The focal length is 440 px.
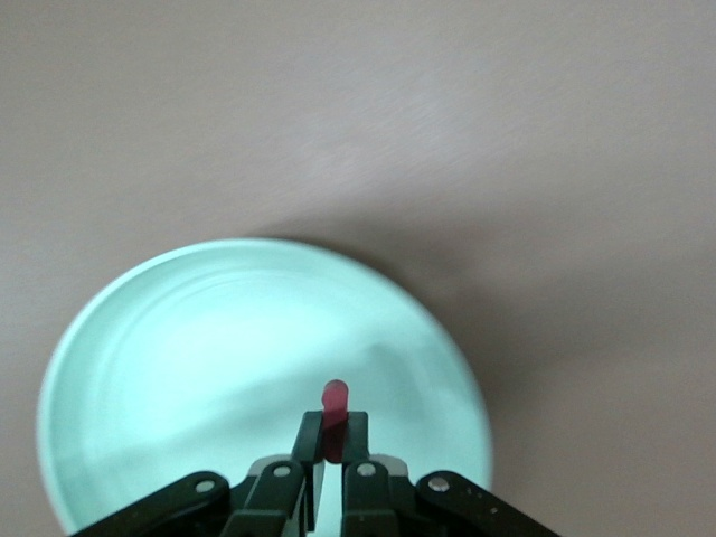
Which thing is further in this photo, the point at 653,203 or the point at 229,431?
the point at 229,431

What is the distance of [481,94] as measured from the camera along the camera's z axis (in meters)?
0.179

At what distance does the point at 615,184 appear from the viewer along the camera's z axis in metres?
0.183

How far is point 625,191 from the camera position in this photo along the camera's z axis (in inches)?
7.21

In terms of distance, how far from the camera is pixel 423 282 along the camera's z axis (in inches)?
7.67

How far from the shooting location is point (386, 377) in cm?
19.7

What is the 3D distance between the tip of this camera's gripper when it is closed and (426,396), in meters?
0.049

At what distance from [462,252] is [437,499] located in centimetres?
11.2

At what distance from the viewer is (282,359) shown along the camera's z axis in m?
0.200

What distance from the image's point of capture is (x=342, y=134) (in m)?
0.185

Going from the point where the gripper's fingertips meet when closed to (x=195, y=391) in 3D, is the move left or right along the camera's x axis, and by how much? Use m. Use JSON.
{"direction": "left", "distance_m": 0.069}

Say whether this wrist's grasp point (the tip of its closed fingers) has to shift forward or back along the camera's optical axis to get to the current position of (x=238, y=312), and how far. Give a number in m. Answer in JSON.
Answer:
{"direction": "forward", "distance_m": 0.032}

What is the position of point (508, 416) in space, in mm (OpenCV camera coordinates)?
(70, 68, 204)

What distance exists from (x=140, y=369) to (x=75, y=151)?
0.340ft

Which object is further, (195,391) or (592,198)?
(195,391)

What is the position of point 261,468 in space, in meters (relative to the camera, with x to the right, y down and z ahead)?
(-0.029, 0.056, 0.124)

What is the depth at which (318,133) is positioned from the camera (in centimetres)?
18.6

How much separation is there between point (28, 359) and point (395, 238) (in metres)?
0.191

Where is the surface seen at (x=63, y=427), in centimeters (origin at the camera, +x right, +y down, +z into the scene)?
(-13.5, 7.0, 19.5)

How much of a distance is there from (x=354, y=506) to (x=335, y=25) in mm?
175

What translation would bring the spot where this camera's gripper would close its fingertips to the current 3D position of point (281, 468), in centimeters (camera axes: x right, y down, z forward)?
(-1.2, -0.9, -4.6)

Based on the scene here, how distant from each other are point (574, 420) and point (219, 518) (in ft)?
0.547

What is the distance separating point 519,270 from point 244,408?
14.3 centimetres

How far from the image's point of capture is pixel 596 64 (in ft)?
0.573
